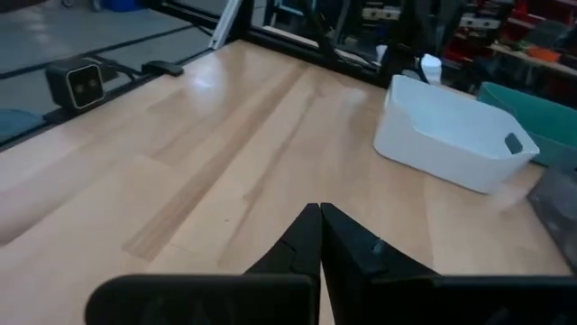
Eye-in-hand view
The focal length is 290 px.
So which is further, the point at (309, 181) or the point at (534, 194)? -> The point at (534, 194).
So which is further, the point at (492, 112) or the point at (453, 147)? -> The point at (492, 112).
So which is further, the point at (22, 300) or the point at (467, 189)? -> The point at (467, 189).
Along the viewing direction, how far away is the point at (165, 36)? In mm, please. A rough figure will do. -> Around 2827 mm.
If I drew a straight line from the point at (453, 147) to the point at (534, 194), how long would it be? In mm, please. A rough figure will do. -> Around 167 mm.
How far are the point at (165, 36) and the point at (492, 112) from each other? In mm, please. A rough figure will do. -> Around 3063 mm.
How far off is the point at (467, 189) from the point at (22, 300)? In mm, please. A rough figure will do. -> Around 480 mm.
